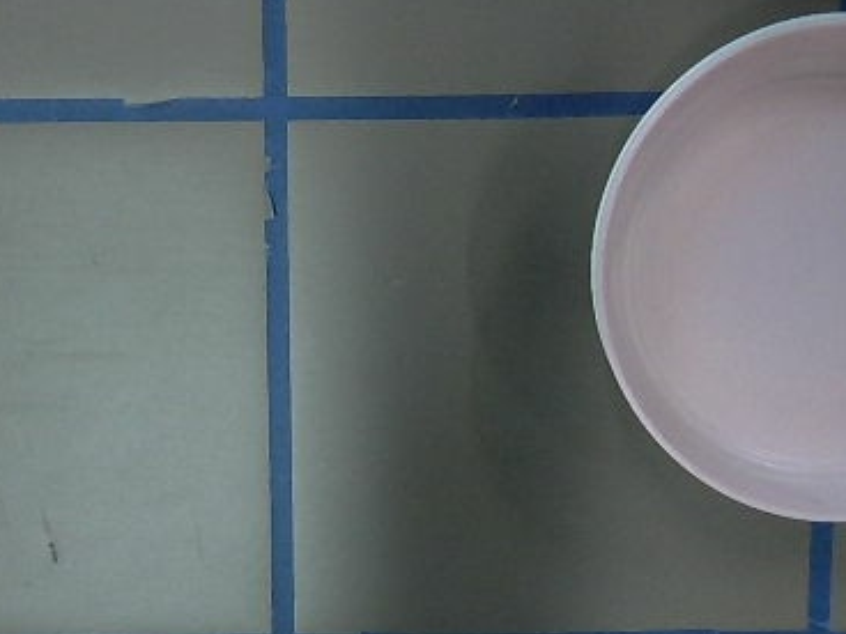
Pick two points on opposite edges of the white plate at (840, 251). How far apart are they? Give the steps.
Physical size ~ 20.7 cm
Edges: (840, 14), (840, 520)
Apparent size = 520 - 14 = 506 px
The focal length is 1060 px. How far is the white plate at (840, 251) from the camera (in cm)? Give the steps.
Depth = focal length * physical size / apparent size = 1060 * 20.7 / 506 = 43.4 cm
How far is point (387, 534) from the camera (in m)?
0.482
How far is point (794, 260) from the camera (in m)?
0.455
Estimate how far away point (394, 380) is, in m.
0.473
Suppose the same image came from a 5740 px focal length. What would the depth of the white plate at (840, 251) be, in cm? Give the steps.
Depth = focal length * physical size / apparent size = 5740 * 20.7 / 506 = 234.8 cm
